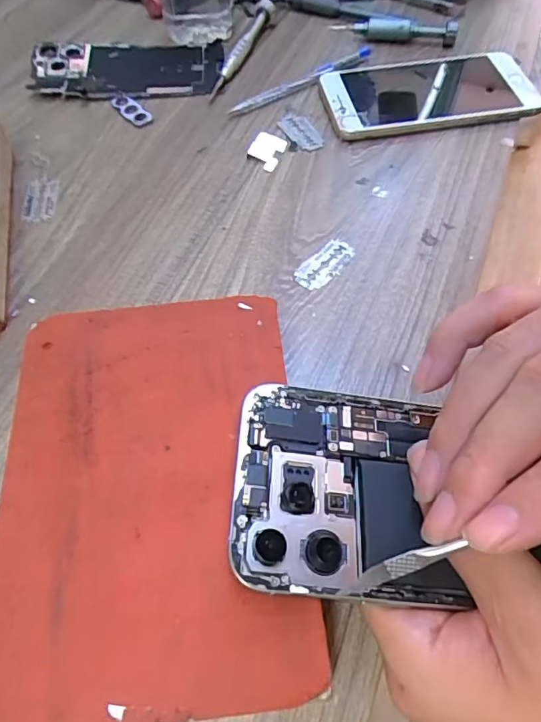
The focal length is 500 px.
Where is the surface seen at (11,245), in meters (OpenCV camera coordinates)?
(-0.161, -0.072, 0.311)

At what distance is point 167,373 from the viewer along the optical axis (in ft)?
0.712

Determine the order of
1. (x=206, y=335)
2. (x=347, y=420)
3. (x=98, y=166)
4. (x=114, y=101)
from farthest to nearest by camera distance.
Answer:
(x=114, y=101) > (x=98, y=166) > (x=206, y=335) > (x=347, y=420)

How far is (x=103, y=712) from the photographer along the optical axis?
0.508 ft

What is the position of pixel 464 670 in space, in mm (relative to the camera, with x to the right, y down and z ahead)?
(59, 95, 153)

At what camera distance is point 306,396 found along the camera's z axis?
7.99 inches

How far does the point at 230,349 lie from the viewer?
220 mm

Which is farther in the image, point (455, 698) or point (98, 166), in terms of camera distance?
point (98, 166)

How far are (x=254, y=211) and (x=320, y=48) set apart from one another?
0.209 m

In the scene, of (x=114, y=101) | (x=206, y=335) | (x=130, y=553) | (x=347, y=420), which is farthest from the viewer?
(x=114, y=101)

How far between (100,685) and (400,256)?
0.256 metres

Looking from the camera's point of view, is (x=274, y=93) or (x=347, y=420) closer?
(x=347, y=420)

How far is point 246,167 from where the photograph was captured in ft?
1.145

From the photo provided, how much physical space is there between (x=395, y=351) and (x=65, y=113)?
1.036 feet

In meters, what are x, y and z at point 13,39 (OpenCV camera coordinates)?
(-0.218, -0.273, 0.424)

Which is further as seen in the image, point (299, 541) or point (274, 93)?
point (274, 93)

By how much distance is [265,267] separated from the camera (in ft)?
0.983

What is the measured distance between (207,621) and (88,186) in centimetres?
29.0

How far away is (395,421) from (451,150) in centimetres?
23.9

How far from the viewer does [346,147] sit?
0.355 meters

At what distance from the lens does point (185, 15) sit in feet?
1.405

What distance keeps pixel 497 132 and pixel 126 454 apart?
0.340 m

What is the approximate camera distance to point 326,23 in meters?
0.440
